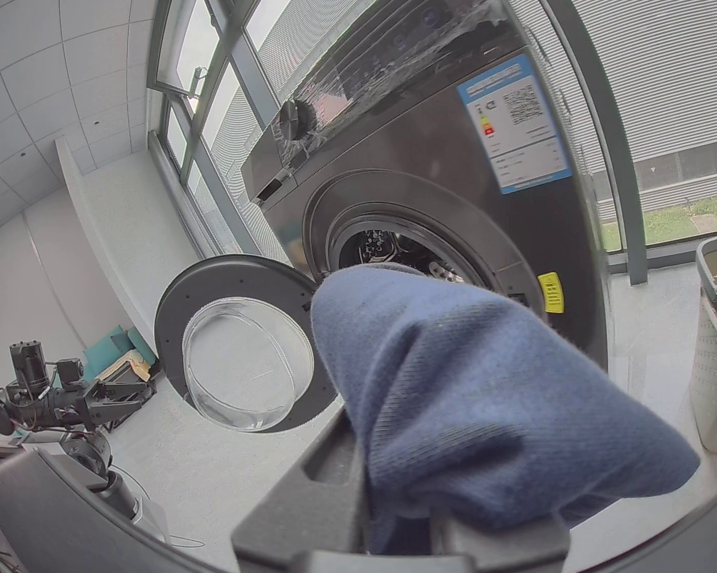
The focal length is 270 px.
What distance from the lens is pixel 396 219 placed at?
331mm

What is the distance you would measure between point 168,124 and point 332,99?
404.1 cm

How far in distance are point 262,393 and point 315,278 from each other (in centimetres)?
28.1

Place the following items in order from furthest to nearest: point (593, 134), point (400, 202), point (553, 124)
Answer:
point (593, 134) → point (400, 202) → point (553, 124)

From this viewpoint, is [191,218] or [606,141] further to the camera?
[191,218]

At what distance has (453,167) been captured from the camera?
0.231 meters

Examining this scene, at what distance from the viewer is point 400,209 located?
1.057 ft

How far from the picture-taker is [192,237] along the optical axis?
11.561ft

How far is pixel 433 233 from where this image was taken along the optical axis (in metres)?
0.310

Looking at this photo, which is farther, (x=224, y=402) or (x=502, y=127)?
(x=224, y=402)

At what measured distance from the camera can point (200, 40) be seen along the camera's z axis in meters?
1.435

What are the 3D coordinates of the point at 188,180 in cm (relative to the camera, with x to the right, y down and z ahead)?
(-239.1, -136.6, 317.1)

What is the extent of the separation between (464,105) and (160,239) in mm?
4203

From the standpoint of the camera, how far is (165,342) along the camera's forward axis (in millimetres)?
540

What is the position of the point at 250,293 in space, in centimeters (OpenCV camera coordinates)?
(-22.1, 1.9, 53.5)

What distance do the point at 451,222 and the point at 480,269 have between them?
0.224 feet

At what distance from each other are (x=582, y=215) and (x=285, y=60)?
1671 mm

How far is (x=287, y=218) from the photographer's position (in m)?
0.509

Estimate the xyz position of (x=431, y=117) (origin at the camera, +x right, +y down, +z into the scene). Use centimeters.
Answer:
(6.7, -16.0, 21.2)

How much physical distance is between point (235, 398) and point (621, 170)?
3.832ft

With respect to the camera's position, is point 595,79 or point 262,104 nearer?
point 595,79

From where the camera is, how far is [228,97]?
65.52 inches

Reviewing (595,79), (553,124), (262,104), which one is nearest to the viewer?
(553,124)
